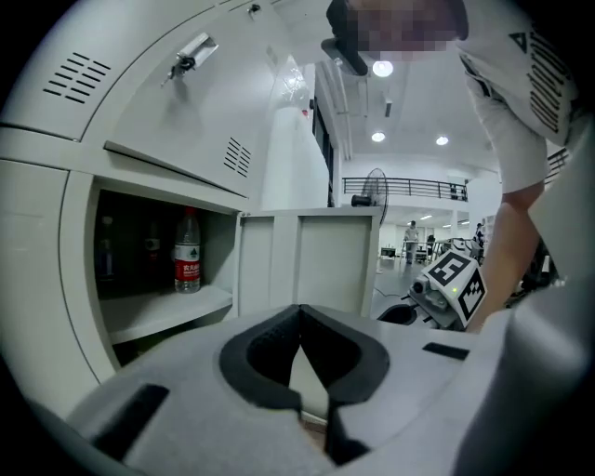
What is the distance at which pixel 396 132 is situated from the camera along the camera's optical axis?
4089mm

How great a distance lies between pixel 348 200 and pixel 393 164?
269.1 cm

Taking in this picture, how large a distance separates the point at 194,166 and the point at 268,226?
0.16 metres

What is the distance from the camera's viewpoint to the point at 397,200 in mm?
5149

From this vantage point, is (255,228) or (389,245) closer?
(255,228)

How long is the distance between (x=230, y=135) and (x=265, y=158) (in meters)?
0.12

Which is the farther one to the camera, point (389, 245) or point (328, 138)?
point (389, 245)

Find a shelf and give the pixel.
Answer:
(167, 311)

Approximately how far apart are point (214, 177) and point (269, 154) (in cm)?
20.1

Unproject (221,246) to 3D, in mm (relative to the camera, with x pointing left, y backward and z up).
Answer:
(202, -347, -25)

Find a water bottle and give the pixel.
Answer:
[186, 264]

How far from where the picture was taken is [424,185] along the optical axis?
15.134 ft

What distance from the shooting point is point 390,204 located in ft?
17.25

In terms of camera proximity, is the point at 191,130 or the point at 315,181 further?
the point at 315,181

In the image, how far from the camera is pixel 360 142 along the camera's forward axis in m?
5.12

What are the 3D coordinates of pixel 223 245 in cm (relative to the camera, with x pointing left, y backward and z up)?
(19.5, -34.5, -2.2)

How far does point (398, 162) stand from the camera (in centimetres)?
500.5

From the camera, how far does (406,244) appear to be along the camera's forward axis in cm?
378.7

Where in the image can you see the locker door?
[307,266]

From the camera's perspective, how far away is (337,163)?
5185 mm
